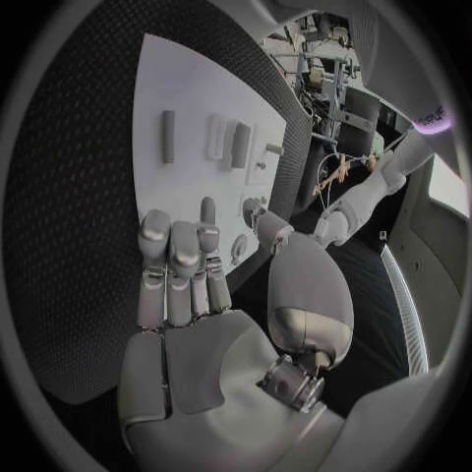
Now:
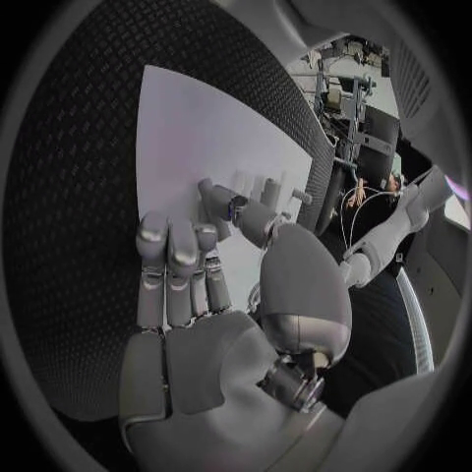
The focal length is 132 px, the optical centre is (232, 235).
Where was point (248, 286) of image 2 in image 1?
[231, 233]
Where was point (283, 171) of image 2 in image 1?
[256, 124]
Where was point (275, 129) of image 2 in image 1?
[249, 89]
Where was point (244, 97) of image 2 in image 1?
[222, 62]
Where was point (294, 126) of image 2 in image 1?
[267, 90]
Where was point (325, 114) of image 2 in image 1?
[307, 94]
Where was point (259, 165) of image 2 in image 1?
[235, 115]
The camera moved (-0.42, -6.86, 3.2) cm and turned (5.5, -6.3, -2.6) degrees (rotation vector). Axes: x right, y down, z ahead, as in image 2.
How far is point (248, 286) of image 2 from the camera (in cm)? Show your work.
Same point in image 1: (231, 233)
Lens distortion: too large to triangulate
Depth by eye ≈ 30.3 cm
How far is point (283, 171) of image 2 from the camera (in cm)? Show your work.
Same point in image 1: (256, 124)
Lens distortion: too large to triangulate
Depth by eye ≈ 22.4 cm
